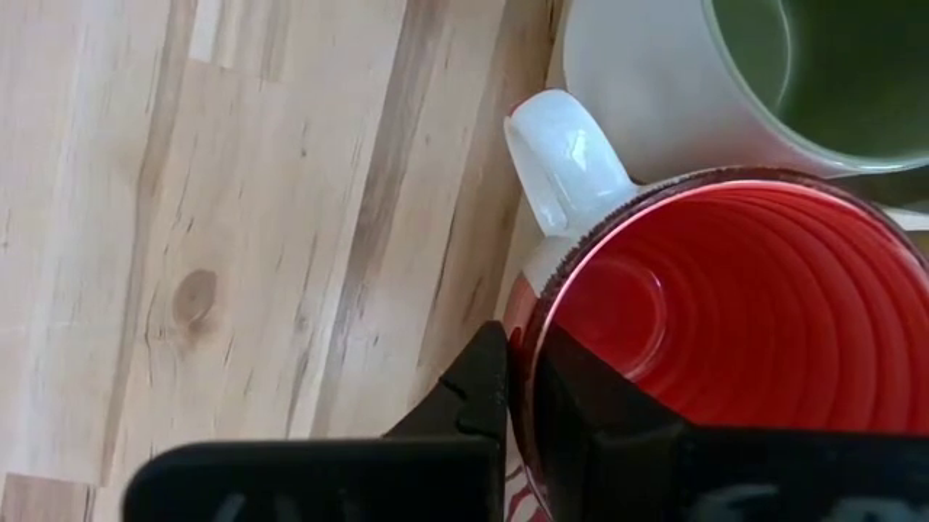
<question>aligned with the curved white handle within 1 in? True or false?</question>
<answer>False</answer>
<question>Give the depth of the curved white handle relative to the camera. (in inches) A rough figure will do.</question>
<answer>4</answer>
